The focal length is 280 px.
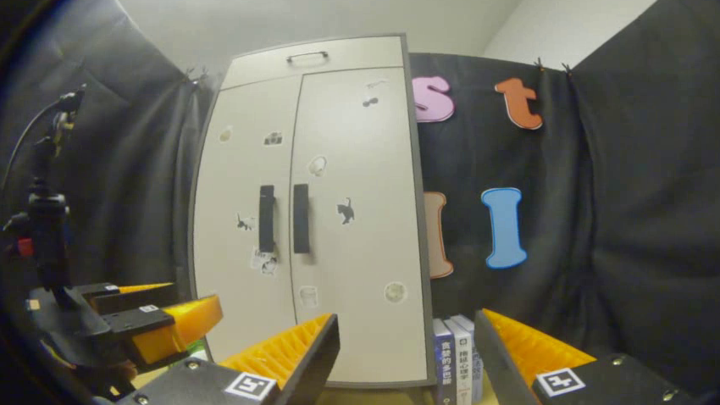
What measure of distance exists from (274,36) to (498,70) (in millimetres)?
1735

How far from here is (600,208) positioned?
71.2cm

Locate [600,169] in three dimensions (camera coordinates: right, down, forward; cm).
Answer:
(89.5, -15.0, 71.6)

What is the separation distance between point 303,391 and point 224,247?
52.8 cm

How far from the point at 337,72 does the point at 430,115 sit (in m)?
0.423

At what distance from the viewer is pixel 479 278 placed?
798 mm

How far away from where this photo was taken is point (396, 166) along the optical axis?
0.526 meters

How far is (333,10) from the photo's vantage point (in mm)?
1499

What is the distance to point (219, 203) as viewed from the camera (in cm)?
55.0

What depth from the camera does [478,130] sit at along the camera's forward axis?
34.03 inches

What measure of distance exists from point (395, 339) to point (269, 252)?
0.308 m

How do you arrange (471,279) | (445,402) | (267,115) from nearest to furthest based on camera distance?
1. (445,402)
2. (267,115)
3. (471,279)

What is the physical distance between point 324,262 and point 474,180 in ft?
1.986

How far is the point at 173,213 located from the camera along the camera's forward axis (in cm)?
79.6

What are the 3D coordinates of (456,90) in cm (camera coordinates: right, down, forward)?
(35.2, -48.9, 90.1)

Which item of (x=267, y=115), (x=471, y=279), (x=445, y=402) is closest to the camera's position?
(x=445, y=402)

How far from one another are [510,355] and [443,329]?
491 mm

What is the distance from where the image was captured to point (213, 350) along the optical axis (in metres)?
0.483

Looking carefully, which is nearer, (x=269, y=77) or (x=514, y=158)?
(x=269, y=77)

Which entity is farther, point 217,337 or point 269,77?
point 269,77

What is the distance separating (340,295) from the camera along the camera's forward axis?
1.605ft

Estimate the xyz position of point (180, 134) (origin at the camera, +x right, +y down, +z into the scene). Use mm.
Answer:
(-715, -293, 858)

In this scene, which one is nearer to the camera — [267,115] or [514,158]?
[267,115]
